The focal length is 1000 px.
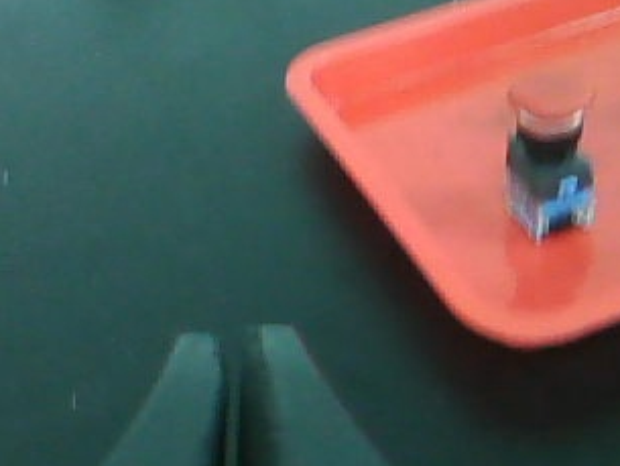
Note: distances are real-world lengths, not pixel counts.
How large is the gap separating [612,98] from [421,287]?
0.610 ft

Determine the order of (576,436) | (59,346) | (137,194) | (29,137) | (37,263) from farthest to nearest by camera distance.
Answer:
(29,137), (137,194), (37,263), (59,346), (576,436)

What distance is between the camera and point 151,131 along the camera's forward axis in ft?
2.02

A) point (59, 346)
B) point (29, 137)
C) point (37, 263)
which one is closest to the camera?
point (59, 346)

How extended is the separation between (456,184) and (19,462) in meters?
0.26

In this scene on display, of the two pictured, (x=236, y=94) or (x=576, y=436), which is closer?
(x=576, y=436)

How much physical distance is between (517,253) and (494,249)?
0.034ft

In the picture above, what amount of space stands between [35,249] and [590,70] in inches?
13.41

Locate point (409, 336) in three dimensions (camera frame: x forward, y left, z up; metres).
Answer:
(0.465, -0.045, -0.046)

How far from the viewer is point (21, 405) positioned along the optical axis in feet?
1.50

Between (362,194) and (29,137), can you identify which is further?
(29,137)

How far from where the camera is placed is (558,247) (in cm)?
49.6

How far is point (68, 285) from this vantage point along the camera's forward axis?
0.52 m

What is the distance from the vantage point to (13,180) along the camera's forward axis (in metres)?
0.59

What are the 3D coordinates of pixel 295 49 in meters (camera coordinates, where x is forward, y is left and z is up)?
(0.672, 0.009, 0.123)

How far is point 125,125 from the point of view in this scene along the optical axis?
2.051 feet

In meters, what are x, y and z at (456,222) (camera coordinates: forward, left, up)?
(0.517, -0.074, 0.006)

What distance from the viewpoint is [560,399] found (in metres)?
0.43

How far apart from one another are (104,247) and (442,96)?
22.1 centimetres

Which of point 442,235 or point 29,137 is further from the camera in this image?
point 29,137

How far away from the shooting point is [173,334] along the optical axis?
48.1cm

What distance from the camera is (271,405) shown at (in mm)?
99

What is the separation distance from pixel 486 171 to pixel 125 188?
0.20 metres
